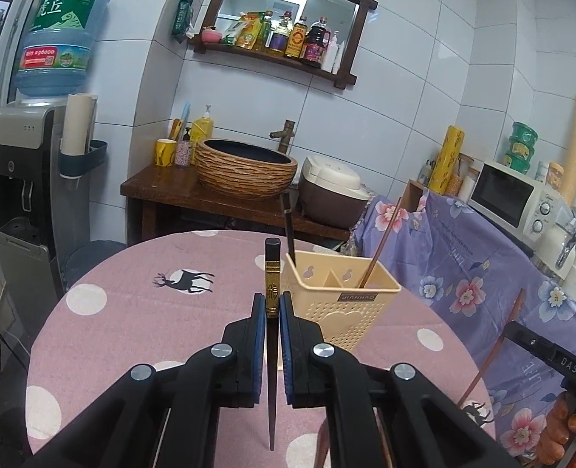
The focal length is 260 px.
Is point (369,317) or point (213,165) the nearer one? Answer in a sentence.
Comparing point (369,317) and point (213,165), the smaller distance from the camera belongs to point (369,317).

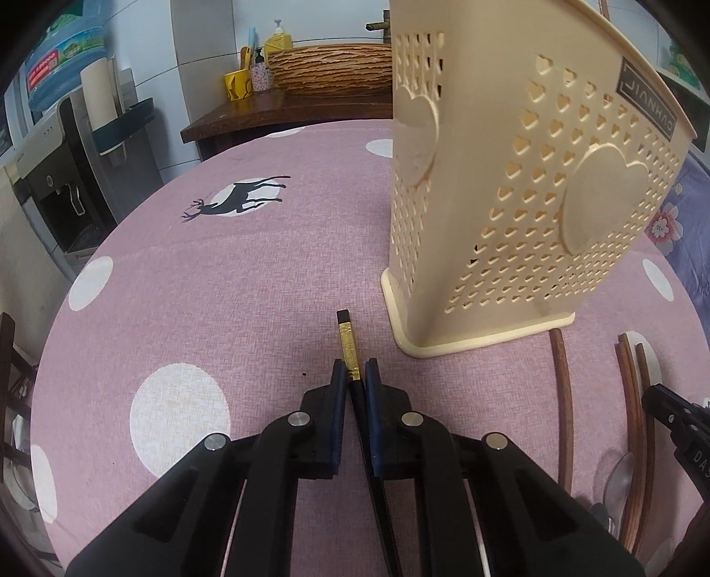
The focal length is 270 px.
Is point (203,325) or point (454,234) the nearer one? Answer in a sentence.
Comparing point (203,325) and point (454,234), the smaller distance from the camera belongs to point (454,234).

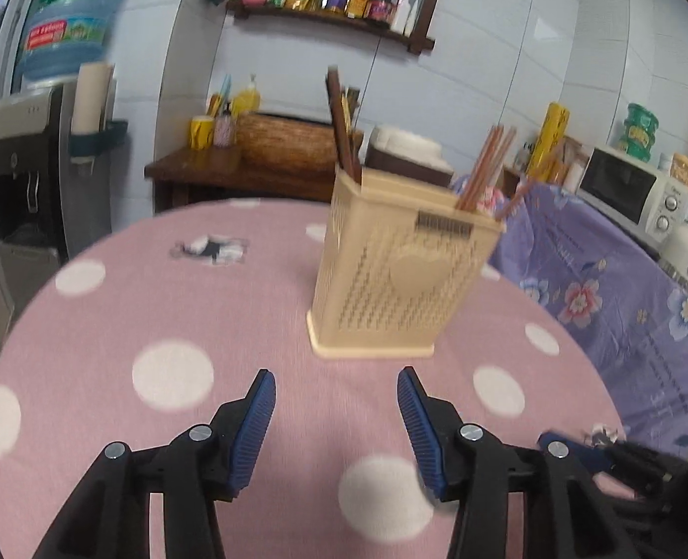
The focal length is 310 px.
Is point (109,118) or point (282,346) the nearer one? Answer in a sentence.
Comparing point (109,118) and point (282,346), the smaller distance from the camera belongs to point (282,346).

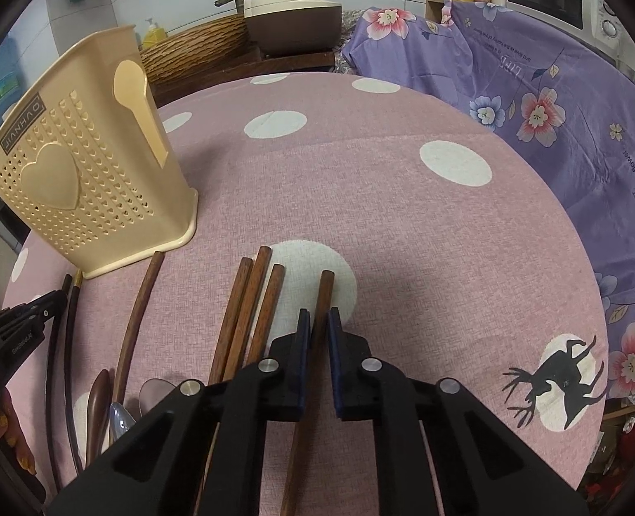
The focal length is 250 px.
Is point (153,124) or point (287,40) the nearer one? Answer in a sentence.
Comparing point (153,124) and point (287,40), the smaller distance from the camera belongs to point (153,124).

